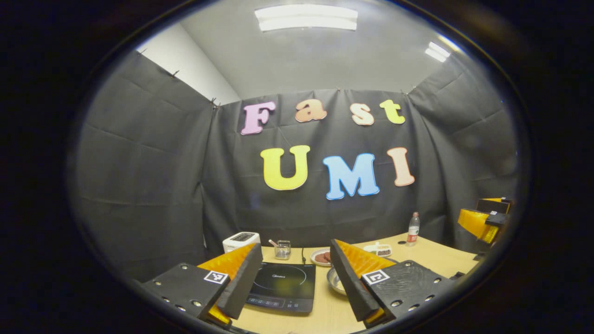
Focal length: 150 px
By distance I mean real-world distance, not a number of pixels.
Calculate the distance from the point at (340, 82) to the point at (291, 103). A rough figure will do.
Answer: 178 cm
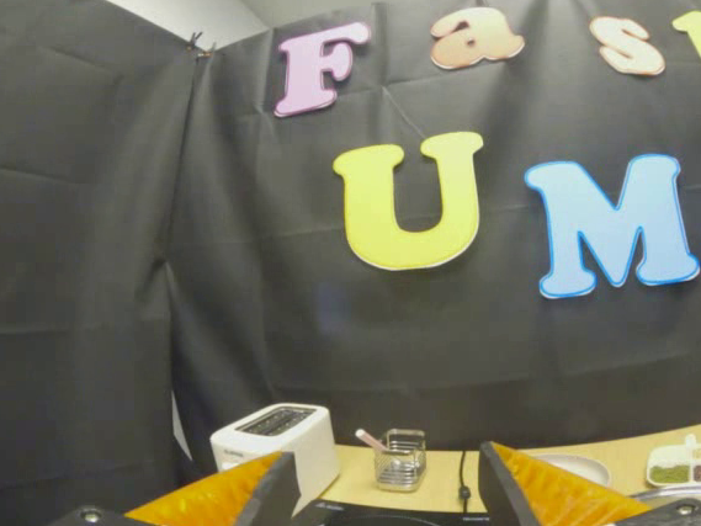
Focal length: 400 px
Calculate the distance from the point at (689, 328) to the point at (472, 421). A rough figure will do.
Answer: 55 cm
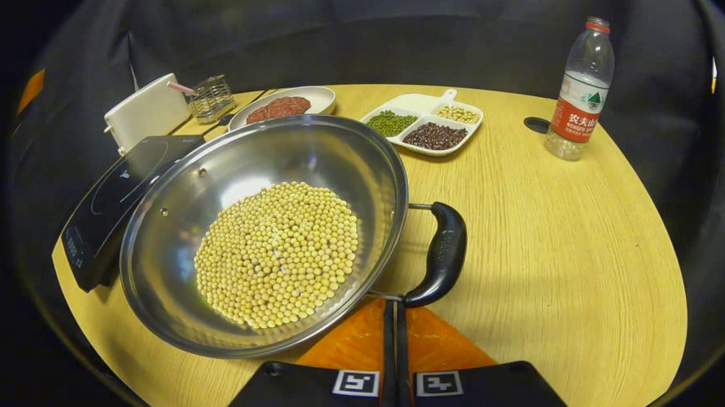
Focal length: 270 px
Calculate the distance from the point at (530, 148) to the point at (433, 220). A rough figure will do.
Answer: 21 cm
